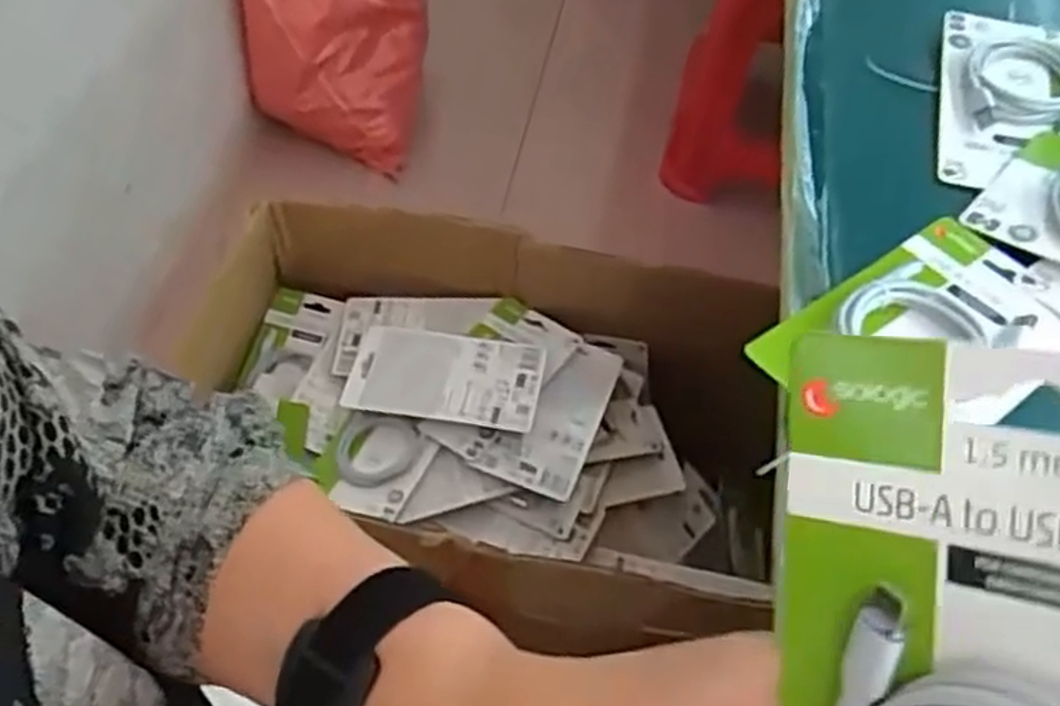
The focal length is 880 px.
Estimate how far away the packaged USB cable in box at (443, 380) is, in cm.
83.5
